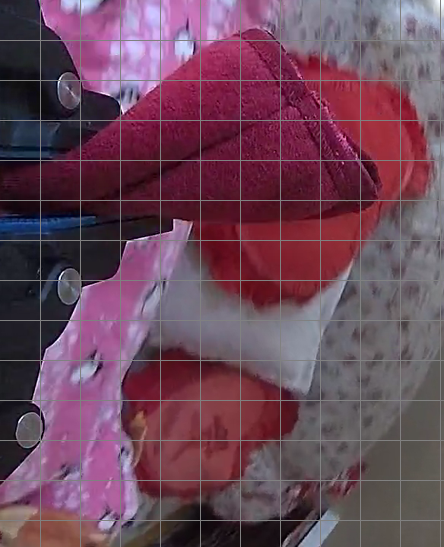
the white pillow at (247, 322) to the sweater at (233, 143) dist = 30.9 inches
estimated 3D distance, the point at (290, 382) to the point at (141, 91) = 28.8 inches
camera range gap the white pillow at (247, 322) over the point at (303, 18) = 7.3 inches
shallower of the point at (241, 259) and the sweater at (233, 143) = the sweater at (233, 143)
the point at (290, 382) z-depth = 38.2 inches
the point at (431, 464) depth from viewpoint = 49.7 inches
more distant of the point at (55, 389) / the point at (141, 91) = the point at (55, 389)
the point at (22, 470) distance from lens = 20.0 inches
